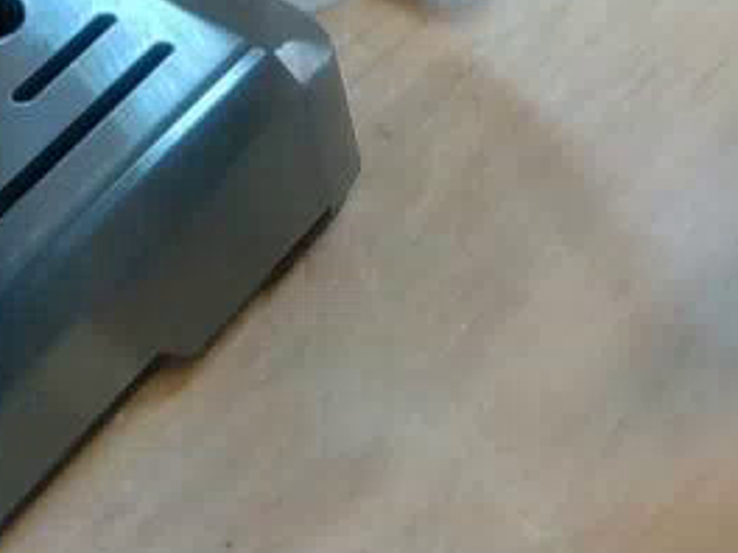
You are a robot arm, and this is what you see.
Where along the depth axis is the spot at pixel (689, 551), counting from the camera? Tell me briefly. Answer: It's roughly 37.3 cm from the lens.
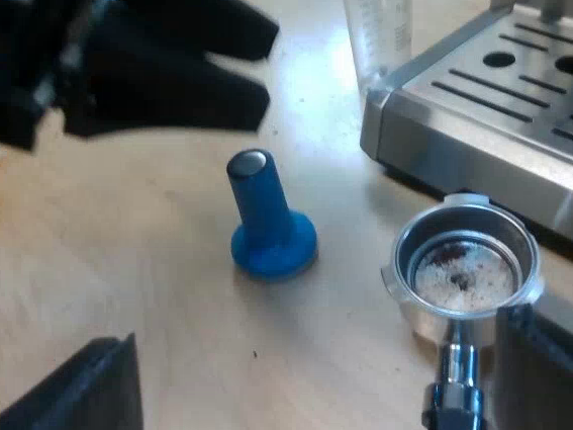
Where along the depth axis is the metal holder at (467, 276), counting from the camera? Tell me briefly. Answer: It's roughly 27.1 cm from the lens.
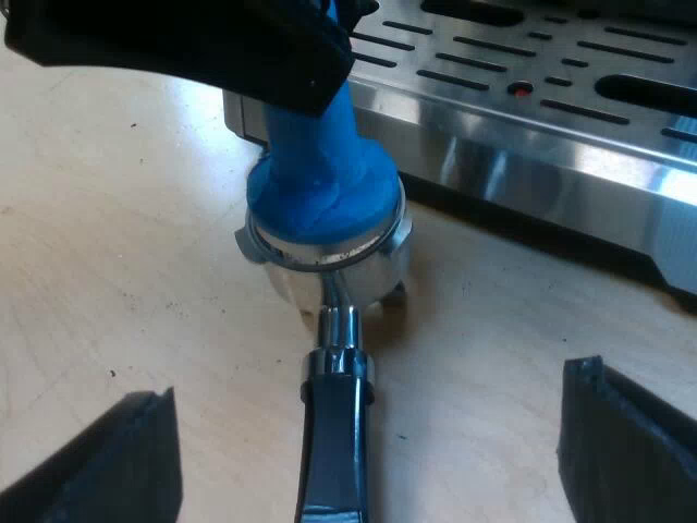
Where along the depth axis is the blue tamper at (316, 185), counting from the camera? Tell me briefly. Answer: It's roughly 20.8 cm from the lens.
